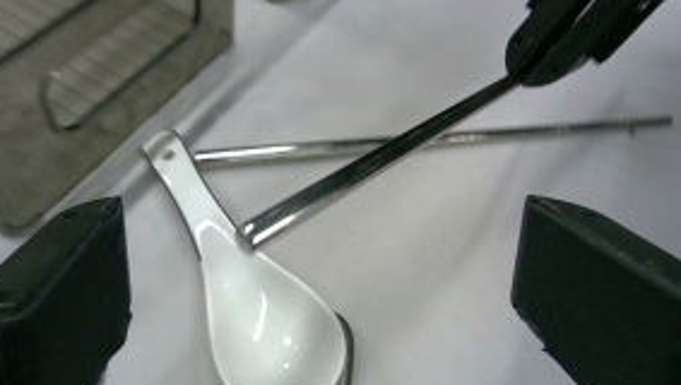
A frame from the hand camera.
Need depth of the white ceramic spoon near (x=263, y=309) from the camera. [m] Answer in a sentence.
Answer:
The estimated depth of the white ceramic spoon near (x=263, y=309) from the camera is 0.190 m.
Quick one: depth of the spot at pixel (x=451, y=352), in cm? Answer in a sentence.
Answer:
Seen from the camera, the spot at pixel (x=451, y=352) lies at a depth of 19.6 cm.
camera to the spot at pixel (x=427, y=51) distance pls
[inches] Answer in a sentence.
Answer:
Seen from the camera, the spot at pixel (x=427, y=51) lies at a depth of 11.4 in.
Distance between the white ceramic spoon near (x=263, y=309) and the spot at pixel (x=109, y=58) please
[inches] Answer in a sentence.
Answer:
The 3D distance between the white ceramic spoon near (x=263, y=309) and the spot at pixel (x=109, y=58) comes to 5.9 in.
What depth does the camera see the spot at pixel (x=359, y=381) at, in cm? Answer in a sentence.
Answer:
Measured from the camera, the spot at pixel (x=359, y=381) is 18.4 cm away.
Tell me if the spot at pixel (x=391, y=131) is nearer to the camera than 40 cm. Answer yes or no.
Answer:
yes
